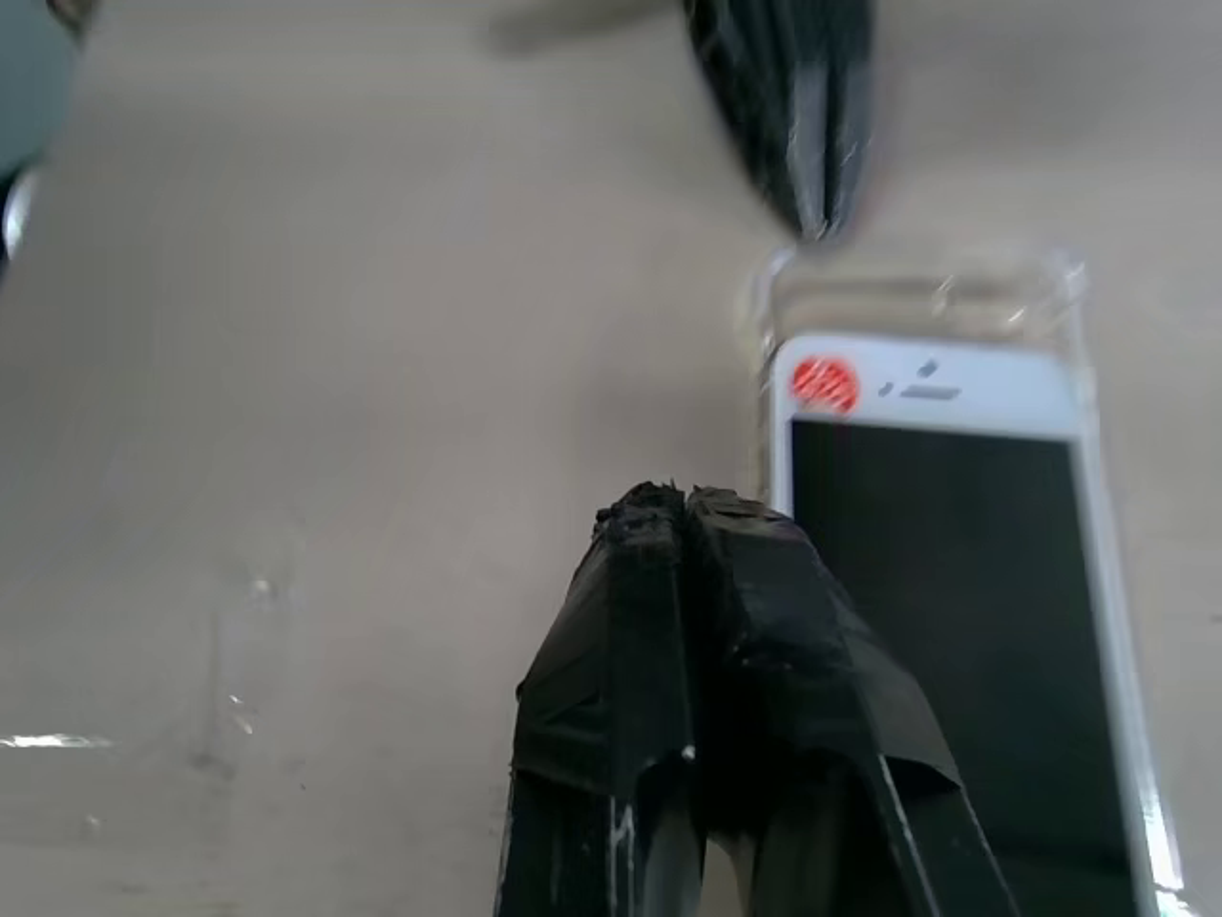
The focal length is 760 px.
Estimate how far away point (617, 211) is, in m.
0.151
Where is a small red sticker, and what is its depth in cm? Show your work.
Location: (825, 381)
Opposite edges: (794, 376), (859, 389)
Apparent span = sqrt((859 - 794)^2 + (389 - 376)^2) = 66 px
Actual span ≈ 1.2 cm
Distance from the camera = focal length * actual span / apparent span = 760 * 1.2 / 66 = 13.8 cm
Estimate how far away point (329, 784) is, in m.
0.120
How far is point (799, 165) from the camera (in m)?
0.144
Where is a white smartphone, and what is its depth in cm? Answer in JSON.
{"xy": [936, 463], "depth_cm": 12.9}
